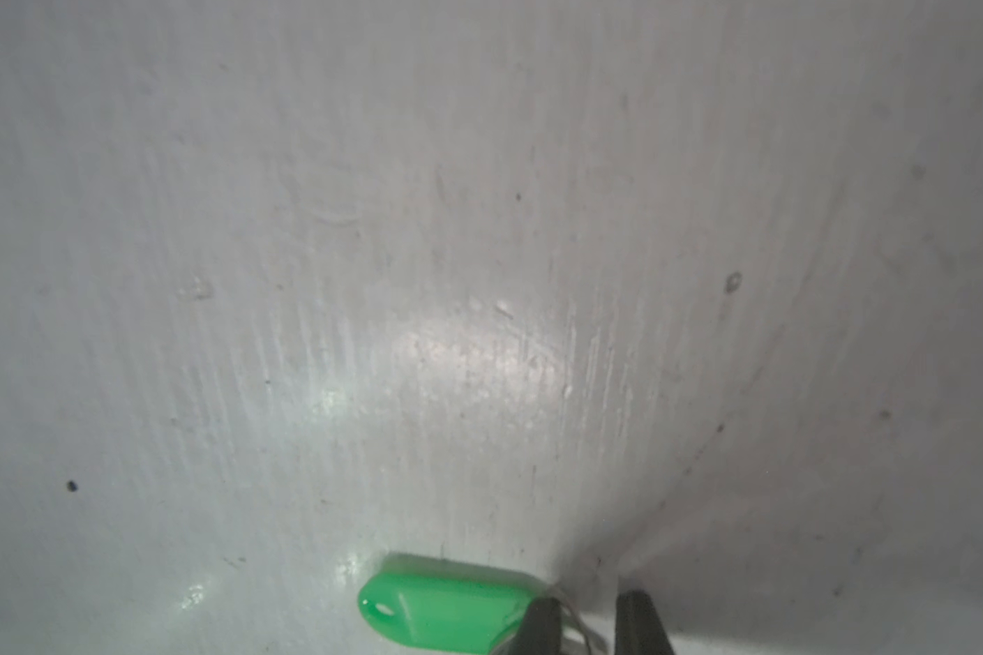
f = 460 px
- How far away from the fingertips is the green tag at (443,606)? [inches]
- Something like 1.0 inches.
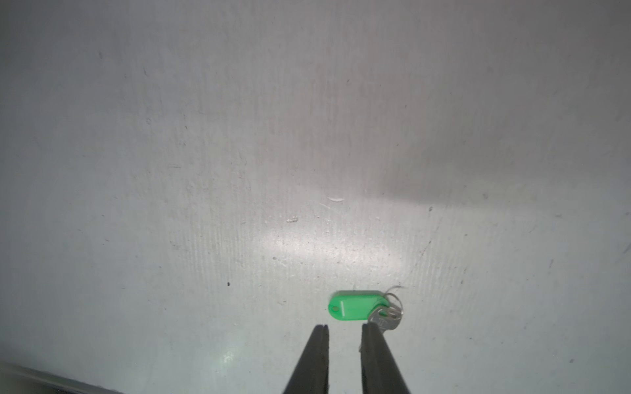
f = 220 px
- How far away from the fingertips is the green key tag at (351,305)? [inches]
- Something like 3.0 inches.
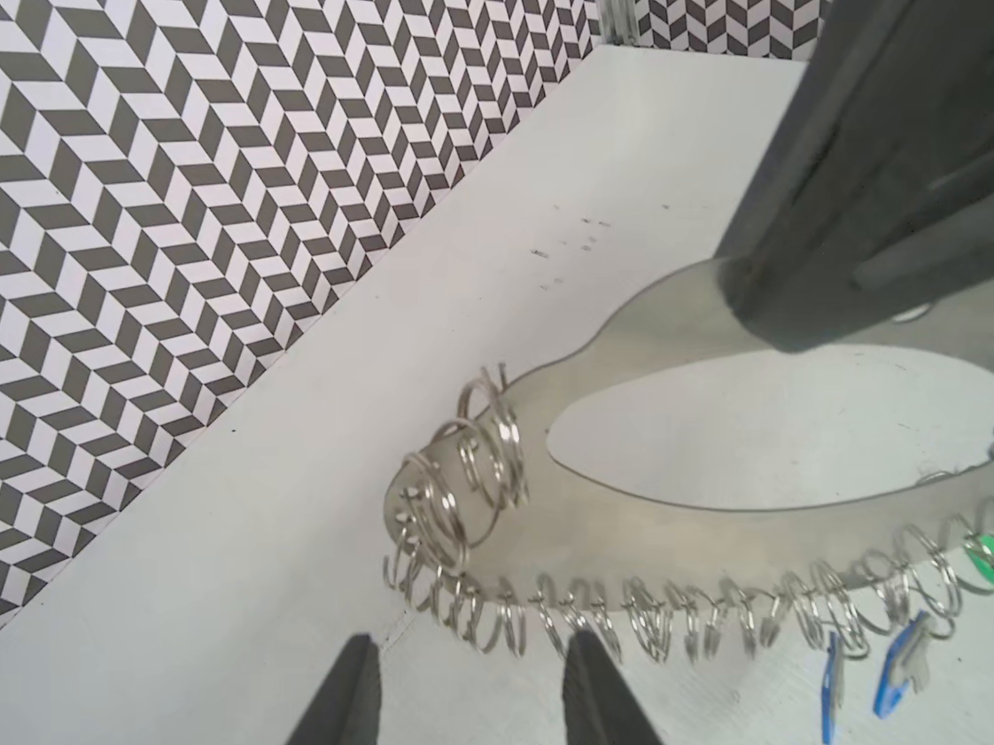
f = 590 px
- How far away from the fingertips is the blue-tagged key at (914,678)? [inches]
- Something like 11.1 inches.
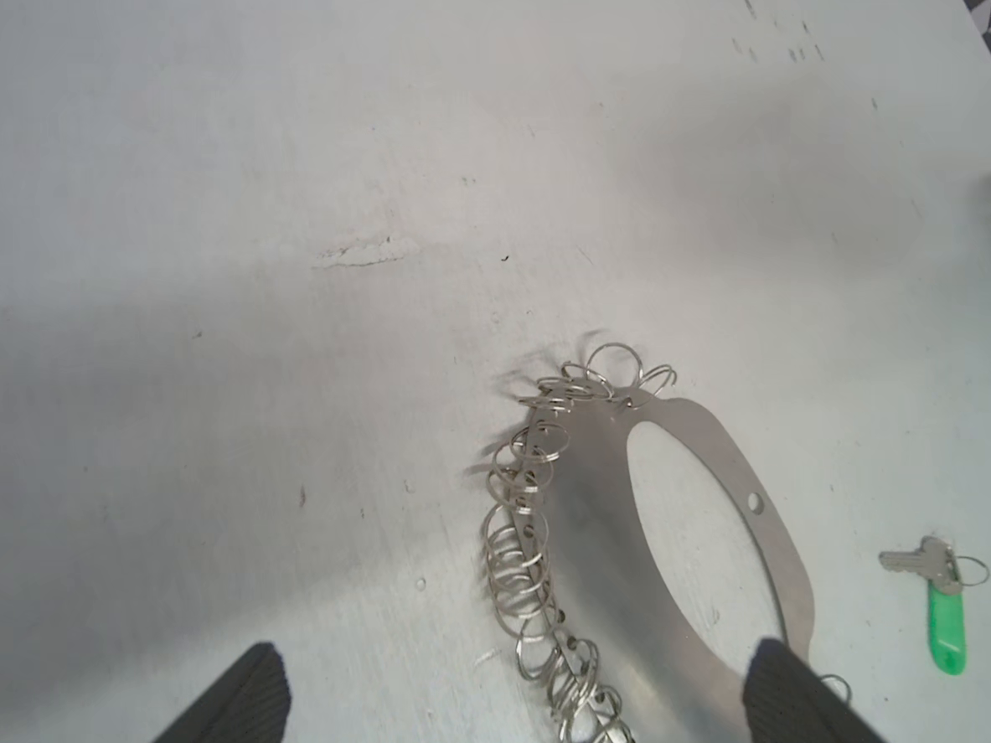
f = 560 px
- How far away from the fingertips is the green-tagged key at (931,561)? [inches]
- Something like 11.7 inches.
